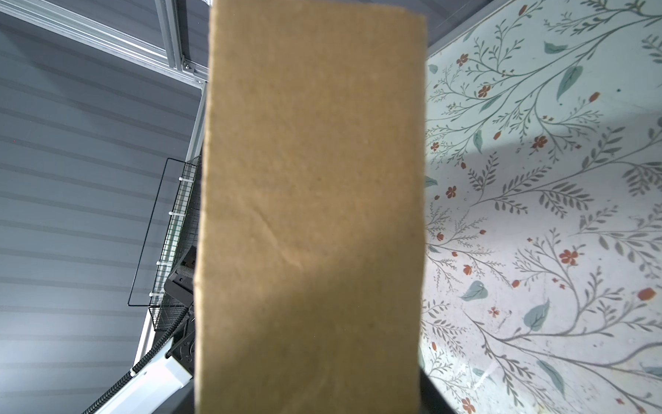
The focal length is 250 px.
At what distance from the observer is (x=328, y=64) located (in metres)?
0.053

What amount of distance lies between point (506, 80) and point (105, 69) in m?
0.847

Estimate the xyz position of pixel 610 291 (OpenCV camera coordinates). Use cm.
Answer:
(22.3, 6.3, 21.9)

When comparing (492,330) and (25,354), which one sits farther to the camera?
(25,354)

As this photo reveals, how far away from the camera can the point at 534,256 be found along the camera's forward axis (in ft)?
0.877

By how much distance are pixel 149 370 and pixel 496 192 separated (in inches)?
20.55

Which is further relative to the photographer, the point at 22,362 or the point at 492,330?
the point at 22,362

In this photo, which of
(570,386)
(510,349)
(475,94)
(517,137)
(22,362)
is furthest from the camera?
(22,362)

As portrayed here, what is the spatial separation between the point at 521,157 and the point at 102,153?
835mm

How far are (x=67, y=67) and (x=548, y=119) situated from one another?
3.056 feet

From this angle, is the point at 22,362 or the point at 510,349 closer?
the point at 510,349

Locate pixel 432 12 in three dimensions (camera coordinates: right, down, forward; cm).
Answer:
(16.9, -30.6, 42.2)

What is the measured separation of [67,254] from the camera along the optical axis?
548 mm

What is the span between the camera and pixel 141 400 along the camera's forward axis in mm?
347

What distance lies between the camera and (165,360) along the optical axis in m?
0.355

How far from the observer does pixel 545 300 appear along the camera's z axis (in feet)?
0.828

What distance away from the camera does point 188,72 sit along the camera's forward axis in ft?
2.132

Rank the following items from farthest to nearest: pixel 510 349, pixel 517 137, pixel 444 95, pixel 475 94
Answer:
pixel 444 95 → pixel 475 94 → pixel 517 137 → pixel 510 349

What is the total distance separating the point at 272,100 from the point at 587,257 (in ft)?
0.994

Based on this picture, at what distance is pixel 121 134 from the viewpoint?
23.46 inches

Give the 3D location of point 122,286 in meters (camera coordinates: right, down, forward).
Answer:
(-0.525, 0.186, 0.597)

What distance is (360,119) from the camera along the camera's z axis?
54 mm

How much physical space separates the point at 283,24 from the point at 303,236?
42 mm
